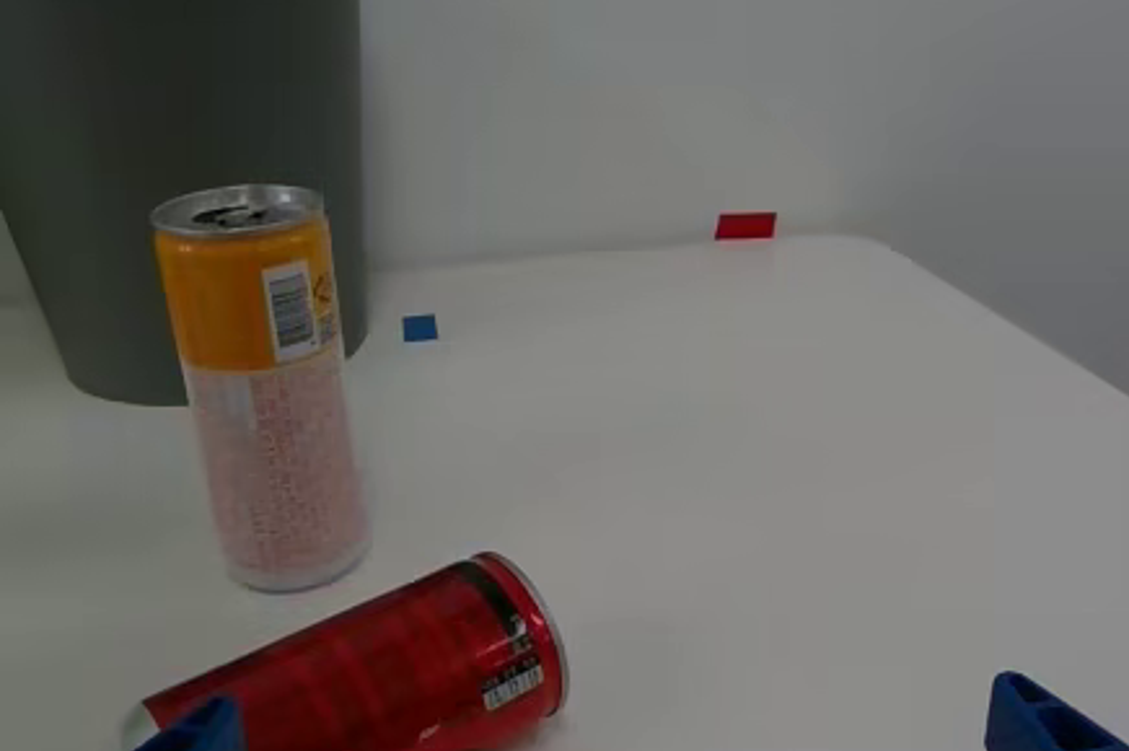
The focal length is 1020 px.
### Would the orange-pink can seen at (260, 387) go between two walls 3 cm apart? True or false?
False.

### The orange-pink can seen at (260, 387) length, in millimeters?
Roughly 139 mm.

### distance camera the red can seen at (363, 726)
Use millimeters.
Roughly 246 mm.

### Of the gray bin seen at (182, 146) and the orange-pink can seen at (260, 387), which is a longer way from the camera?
The gray bin.

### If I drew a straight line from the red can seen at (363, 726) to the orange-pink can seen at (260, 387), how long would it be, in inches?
Roughly 4.9 in.

